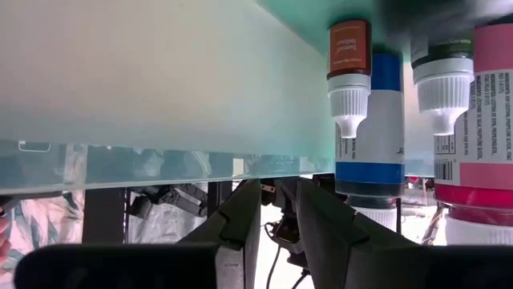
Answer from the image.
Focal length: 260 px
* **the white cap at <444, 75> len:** 26 mm.
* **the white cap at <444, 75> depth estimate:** 87 mm.
